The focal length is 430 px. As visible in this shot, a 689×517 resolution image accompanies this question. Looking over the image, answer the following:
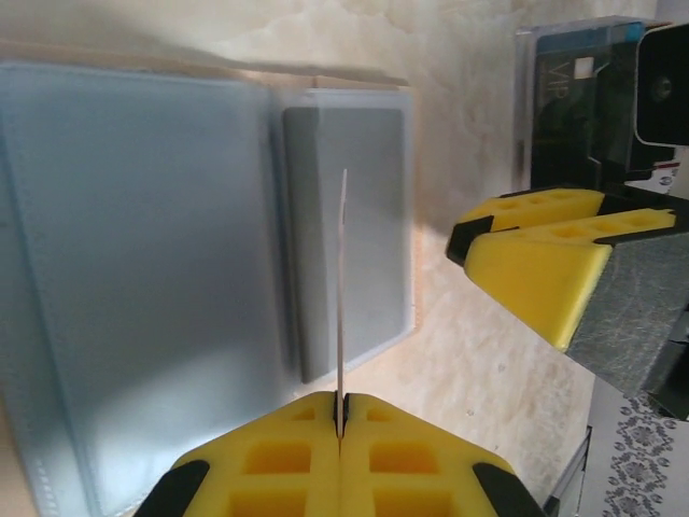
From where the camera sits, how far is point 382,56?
15.7 cm

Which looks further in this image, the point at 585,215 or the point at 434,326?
the point at 434,326

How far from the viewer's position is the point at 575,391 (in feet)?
1.784

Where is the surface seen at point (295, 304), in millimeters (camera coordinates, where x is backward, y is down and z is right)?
(-139, 14, -14)

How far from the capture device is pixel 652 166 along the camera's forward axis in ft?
0.888

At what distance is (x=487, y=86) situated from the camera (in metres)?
0.226

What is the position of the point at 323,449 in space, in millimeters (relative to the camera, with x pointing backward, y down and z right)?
(-67, 30, -2)

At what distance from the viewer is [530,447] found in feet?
1.344

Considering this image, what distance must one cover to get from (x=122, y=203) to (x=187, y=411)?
5.9 cm

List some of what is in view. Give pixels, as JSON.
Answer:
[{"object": "card", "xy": [341, 280]}]

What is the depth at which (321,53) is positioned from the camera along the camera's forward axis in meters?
0.135

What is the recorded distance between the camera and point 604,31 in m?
0.234

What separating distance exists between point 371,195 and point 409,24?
3.03 inches

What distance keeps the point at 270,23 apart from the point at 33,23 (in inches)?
2.35

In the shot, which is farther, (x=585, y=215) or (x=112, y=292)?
(x=585, y=215)

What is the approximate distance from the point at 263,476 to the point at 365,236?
0.097 meters

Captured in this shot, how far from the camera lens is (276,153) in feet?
0.416

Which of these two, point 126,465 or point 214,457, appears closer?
point 214,457
